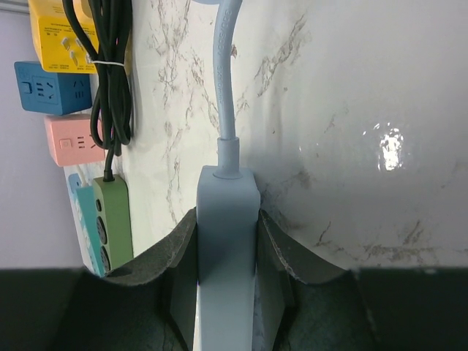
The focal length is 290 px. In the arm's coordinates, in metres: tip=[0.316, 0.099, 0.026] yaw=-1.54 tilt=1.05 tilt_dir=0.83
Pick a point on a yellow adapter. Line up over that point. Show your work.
Yellow adapter: pixel (62, 54)
Where the gripper would land: (255, 208)
Offset right in the image ≈ -0.269 m
Offset up in the image ≈ 0.116 m
Image right, in the arm's axes = (cos(yaw), sin(yaw)) = (cos(-1.54), sin(-1.54)) = (0.031, -1.000)
Image up, in the arm's axes = (-sin(yaw), cos(yaw)) = (1.000, 0.031)
Move = offset right · image right + offset up · image up = -0.269 · (0.031, -1.000) + 0.116 · (1.000, 0.031) = (0.108, 0.273) m
New position = tip + move = (0.316, 0.099) + (0.108, 0.273) = (0.424, 0.372) m
Distance to move = √(0.108² + 0.273²) = 0.294 m
Lined up before moving (within 0.02 m)? 0.294 ≥ 0.02, so no
